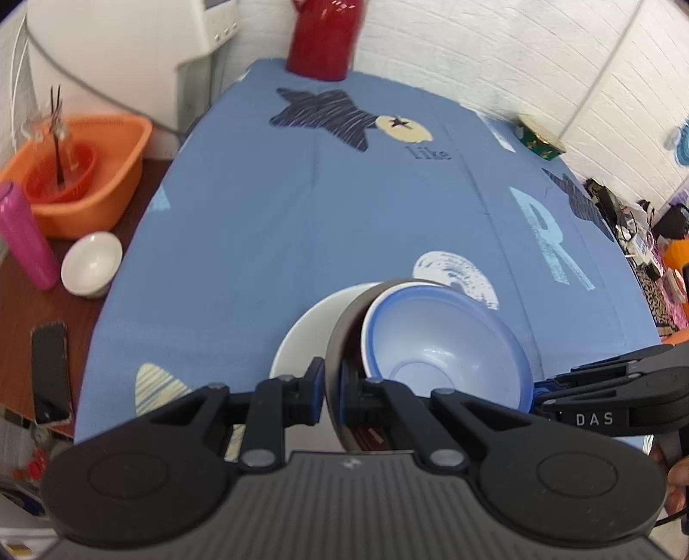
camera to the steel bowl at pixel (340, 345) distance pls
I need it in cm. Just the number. 15.0
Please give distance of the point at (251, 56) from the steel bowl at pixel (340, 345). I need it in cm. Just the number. 75.8
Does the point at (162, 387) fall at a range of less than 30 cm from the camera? yes
